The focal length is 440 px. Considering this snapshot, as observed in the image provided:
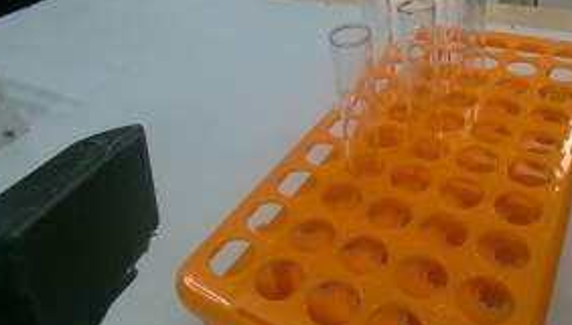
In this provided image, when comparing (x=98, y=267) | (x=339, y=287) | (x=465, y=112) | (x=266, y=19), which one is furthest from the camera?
(x=266, y=19)

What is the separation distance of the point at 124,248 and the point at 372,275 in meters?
0.099

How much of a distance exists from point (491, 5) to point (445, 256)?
42.1 centimetres

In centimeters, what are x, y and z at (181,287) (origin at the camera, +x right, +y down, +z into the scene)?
(-3.8, 4.6, 17.1)

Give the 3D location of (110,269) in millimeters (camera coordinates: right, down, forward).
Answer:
(-28, 17, 76)

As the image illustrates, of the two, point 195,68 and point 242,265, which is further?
point 195,68

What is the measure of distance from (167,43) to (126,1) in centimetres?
17.7

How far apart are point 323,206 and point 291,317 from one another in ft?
0.171

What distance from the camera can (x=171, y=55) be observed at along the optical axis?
0.441 m

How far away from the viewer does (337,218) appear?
17.8cm

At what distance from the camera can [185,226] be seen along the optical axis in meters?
0.261

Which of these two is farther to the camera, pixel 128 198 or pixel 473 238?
pixel 473 238

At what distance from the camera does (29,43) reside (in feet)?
1.711

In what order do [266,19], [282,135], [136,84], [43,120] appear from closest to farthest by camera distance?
1. [282,135]
2. [43,120]
3. [136,84]
4. [266,19]

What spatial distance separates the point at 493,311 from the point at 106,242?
122mm

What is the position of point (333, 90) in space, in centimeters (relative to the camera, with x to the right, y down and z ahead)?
(3.9, -5.8, 34.8)

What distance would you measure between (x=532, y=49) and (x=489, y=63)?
3.6 centimetres

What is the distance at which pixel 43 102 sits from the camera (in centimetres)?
40.6

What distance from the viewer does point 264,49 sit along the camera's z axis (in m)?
0.422

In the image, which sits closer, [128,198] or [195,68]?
[128,198]

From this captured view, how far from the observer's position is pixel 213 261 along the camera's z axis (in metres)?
0.188

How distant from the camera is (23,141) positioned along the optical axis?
0.362 m

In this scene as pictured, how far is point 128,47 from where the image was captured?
47.4 cm
